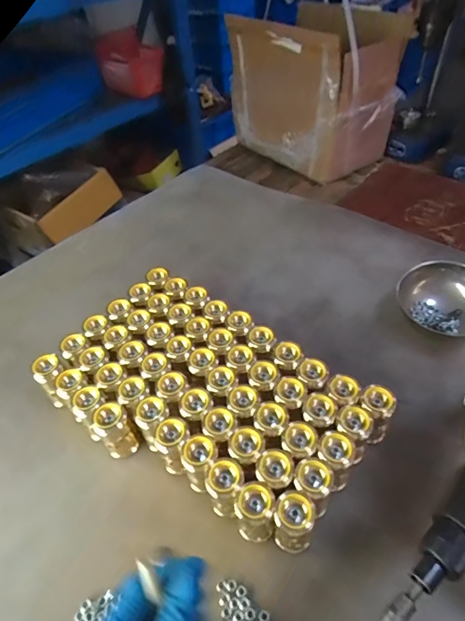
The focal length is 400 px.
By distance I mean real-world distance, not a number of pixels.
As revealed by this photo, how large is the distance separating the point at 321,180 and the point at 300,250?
0.861 ft

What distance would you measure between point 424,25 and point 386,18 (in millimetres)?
71

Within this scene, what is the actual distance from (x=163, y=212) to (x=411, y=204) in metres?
0.429

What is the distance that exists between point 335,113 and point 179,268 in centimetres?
38.1

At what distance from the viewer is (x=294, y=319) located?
1.710ft

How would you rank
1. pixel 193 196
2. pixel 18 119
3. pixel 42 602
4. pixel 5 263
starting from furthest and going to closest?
pixel 5 263, pixel 18 119, pixel 193 196, pixel 42 602

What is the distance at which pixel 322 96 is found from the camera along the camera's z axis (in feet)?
2.184

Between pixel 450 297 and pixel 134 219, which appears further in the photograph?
pixel 134 219

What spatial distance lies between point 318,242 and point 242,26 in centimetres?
43.3

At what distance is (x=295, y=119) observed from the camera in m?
0.740

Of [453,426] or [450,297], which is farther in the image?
[450,297]

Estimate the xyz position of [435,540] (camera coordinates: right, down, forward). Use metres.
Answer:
(0.112, 0.127, 0.218)

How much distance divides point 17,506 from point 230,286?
0.346 meters

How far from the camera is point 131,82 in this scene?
1.173m

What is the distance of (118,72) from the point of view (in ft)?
3.876

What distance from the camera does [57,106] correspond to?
3.727 ft

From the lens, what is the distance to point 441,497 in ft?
1.205

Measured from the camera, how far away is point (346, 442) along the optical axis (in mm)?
344

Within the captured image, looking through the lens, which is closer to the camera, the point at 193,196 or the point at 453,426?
the point at 453,426

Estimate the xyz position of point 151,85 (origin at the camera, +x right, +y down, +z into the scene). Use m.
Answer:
(-0.240, -0.662, 1.188)

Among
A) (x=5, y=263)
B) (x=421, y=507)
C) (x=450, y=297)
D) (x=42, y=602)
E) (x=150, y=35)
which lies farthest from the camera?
(x=150, y=35)

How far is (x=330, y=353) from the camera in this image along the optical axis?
488 mm

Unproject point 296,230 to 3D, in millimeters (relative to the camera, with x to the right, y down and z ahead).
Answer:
(99, -124, 617)
